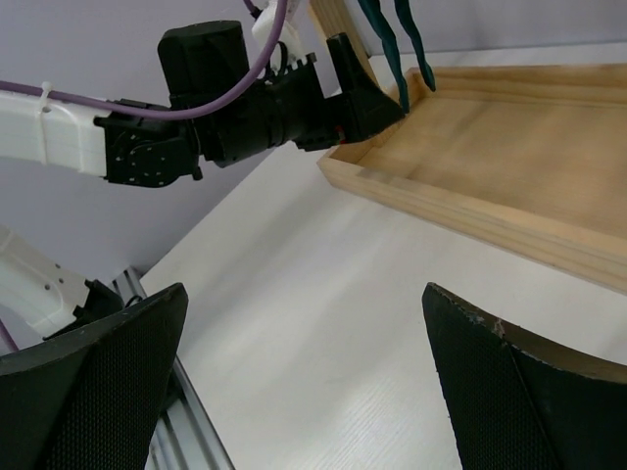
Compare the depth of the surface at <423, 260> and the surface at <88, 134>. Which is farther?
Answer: surface at <423, 260>
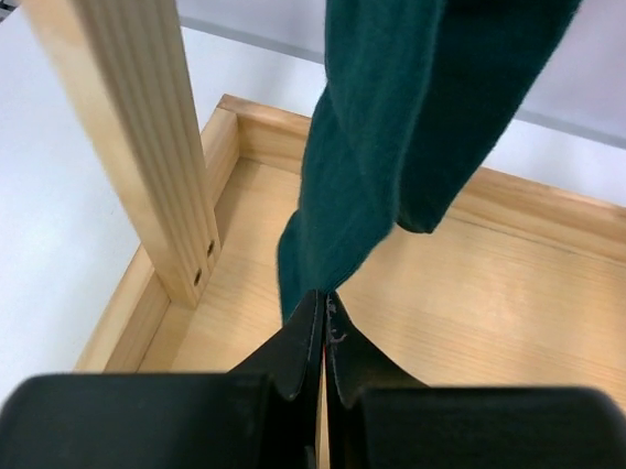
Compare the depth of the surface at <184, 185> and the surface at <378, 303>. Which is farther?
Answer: surface at <378, 303>
